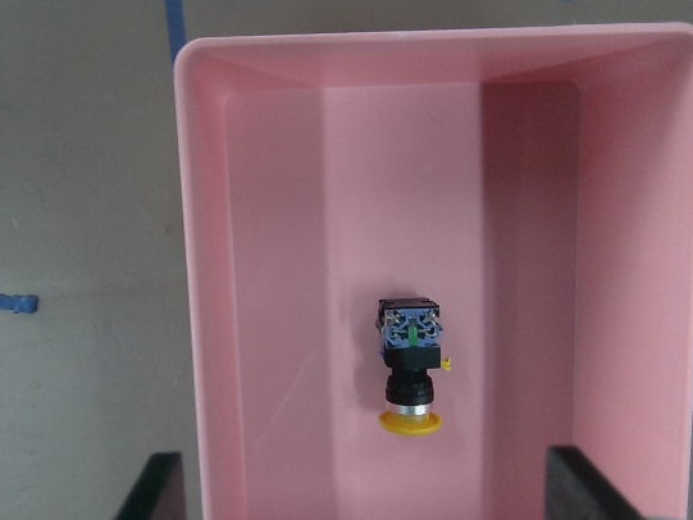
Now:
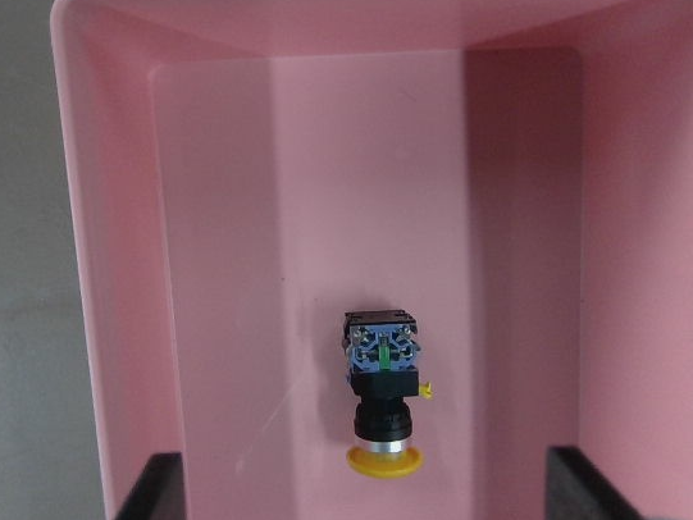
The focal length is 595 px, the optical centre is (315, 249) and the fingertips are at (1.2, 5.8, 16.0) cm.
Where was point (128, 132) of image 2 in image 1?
[213, 150]
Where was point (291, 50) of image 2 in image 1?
[340, 83]
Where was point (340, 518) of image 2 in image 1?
[370, 471]
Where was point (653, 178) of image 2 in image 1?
[636, 193]
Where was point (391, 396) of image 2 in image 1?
[417, 368]
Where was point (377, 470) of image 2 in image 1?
[404, 429]
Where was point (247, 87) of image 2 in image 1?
[302, 112]
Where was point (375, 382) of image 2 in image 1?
[405, 356]
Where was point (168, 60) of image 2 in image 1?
[239, 89]
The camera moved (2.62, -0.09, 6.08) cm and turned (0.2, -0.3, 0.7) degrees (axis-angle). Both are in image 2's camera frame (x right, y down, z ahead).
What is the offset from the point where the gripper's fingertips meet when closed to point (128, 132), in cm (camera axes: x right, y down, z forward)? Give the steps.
In image 1: (213, 150)
Lens distortion: small
Without the rotation = (213, 150) rotated by (-0.2, 0.3, -0.7) degrees = (215, 153)
Shift in x = 215 - 128 = 87 px
Pixels from centre = 215 - 315 = -100 px
Depth = (focal length × move right - pixels from centre × move ahead) / shift = (595 × 2.62 - (-100) × 6.08) / 87 = (1558.9 - (-608)) / 87 = 2166.9 / 87 = 24.9 cm
Right of the camera = (x - centre x) × depth / focal length = (128 - 315) × 24.9 / 595 = -7.8 cm
Down from the camera = (y - centre y) × depth / focal length = (132 - 249) × 24.9 / 595 = -4.9 cm
Offset = (right, down, depth) - fingertips = (-7.8, -4.9, 24.9) - (1.2, 5.8, 16.0) = (-9.0, -10.7, 8.9) cm
Would the fingertips close on that exact spot? no
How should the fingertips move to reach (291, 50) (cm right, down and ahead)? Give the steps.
In image 1: (340, 83)
Lens distortion: small
Without the rotation = (340, 83) rotated by (-0.2, 0.3, -0.7) degrees = (341, 85)
Shift in x = 341 - 291 = 50 px
Pixels from centre = 341 - 315 = 26 px
Depth = (focal length × move right - pixels from centre × move ahead) / shift = (595 × 2.62 - 26 × 6.08) / 50 = (1558.9 - 158.08) / 50 = 1400.82 / 50 = 28.0 cm
Right of the camera = (x - centre x) × depth / focal length = (291 - 315) × 28.0 / 595 = -1.1 cm
Down from the camera = (y - centre y) × depth / focal length = (50 - 249) × 28.0 / 595 = -9.4 cm
Offset = (right, down, depth) - fingertips = (-1.1, -9.4, 28.0) - (1.2, 5.8, 16.0) = (-2.3, -15.2, 12.0) cm
Would the fingertips close on that exact spot? no
